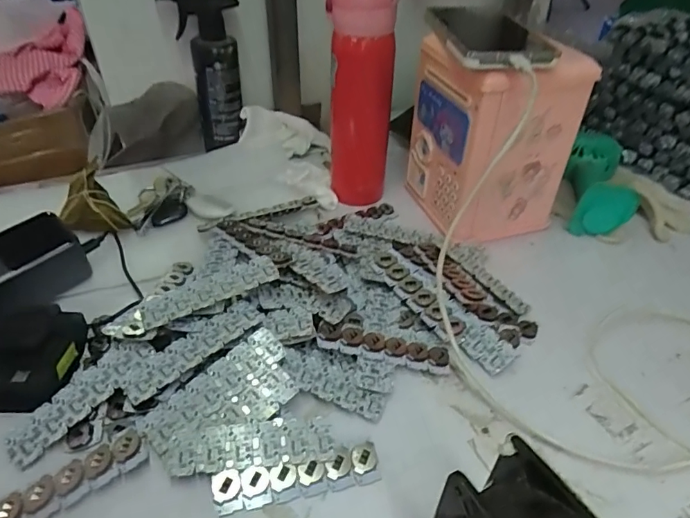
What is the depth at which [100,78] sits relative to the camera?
2.189ft

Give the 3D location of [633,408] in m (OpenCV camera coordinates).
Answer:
(0.222, 0.115, 0.379)

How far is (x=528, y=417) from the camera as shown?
369mm

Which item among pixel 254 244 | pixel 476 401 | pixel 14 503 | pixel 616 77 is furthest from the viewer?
pixel 616 77

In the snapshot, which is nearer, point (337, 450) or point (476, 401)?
point (337, 450)

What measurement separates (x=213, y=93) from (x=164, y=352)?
0.369 m

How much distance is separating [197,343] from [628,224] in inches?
19.12

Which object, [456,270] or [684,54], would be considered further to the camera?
[684,54]

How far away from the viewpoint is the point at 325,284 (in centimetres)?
39.5

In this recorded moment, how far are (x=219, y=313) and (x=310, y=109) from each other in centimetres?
42.7

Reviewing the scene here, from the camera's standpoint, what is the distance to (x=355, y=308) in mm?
437

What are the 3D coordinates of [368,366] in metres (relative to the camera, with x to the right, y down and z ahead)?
(0.019, 0.084, 0.383)

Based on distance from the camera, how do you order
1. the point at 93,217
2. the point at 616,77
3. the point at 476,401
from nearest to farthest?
the point at 476,401 < the point at 93,217 < the point at 616,77

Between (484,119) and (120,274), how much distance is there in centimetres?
36.5

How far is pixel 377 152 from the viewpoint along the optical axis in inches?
23.14

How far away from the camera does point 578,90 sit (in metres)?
0.448

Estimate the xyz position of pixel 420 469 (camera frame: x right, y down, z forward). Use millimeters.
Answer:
(51, 143, 335)

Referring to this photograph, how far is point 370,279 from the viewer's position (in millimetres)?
456

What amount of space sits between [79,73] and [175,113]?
0.633 ft

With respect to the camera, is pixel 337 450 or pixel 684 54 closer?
pixel 337 450

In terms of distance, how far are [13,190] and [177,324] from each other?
0.354 meters

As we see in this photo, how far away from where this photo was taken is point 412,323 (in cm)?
42.8

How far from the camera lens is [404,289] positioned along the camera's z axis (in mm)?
442
